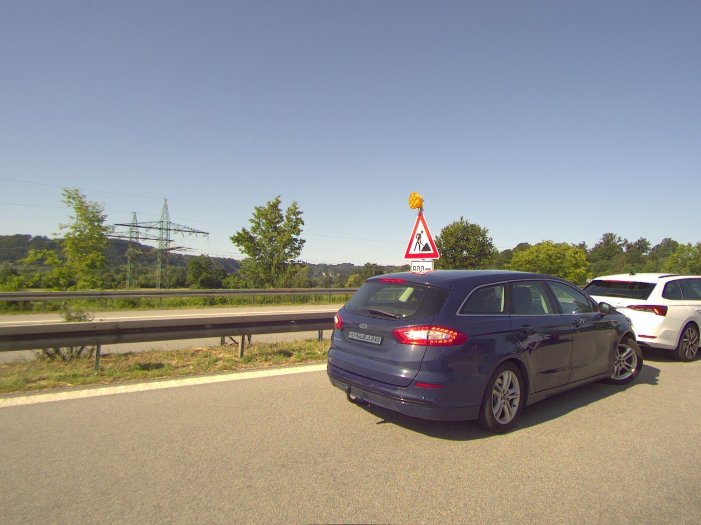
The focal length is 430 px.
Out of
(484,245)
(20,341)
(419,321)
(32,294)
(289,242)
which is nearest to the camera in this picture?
(419,321)

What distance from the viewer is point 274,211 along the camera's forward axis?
28142mm

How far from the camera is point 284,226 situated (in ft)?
93.4

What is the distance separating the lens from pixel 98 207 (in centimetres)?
2128

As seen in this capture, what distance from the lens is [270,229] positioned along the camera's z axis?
1037 inches

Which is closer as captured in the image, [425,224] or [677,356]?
[677,356]

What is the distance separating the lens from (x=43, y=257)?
20.4 metres

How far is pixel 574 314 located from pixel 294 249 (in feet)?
75.6

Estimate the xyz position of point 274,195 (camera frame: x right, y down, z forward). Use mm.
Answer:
(-4925, -4193, 28027)

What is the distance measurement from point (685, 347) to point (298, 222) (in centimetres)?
2287

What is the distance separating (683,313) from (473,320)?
18.8 ft

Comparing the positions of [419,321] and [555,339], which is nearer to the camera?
[419,321]

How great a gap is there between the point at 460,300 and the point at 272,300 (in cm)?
1981

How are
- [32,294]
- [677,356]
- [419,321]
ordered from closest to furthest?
1. [419,321]
2. [677,356]
3. [32,294]

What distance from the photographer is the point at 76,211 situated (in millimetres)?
20295

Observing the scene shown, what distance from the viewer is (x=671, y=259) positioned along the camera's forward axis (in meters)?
61.6

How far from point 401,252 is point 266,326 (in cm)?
423

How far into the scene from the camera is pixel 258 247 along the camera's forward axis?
28.8 metres

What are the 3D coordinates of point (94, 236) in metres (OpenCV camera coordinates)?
(-12.40, -1.23, 21.02)

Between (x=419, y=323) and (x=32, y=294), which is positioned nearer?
(x=419, y=323)

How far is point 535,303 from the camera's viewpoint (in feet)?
16.2

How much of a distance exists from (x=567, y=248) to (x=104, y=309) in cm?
4102

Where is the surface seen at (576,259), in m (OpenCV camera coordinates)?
(22.48, -0.31, 42.73)
